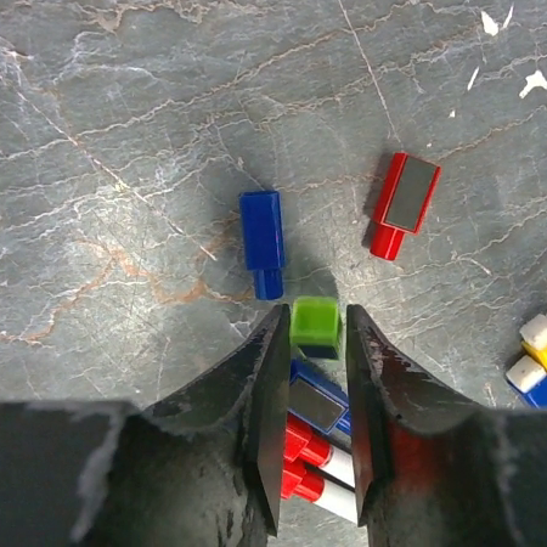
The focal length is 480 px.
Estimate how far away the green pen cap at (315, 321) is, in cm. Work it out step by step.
Actual size ≈ 1.9 cm
Opposite edges: (314, 356), (317, 297)
Apparent size = √((317 − 314)² + (356 − 297)²) = 59 px
Depth = focal length × actual size ÷ apparent size = 480 × 1.9 ÷ 59 = 15.5 cm
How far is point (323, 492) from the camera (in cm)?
16.7
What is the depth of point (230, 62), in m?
0.140
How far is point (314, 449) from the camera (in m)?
0.161
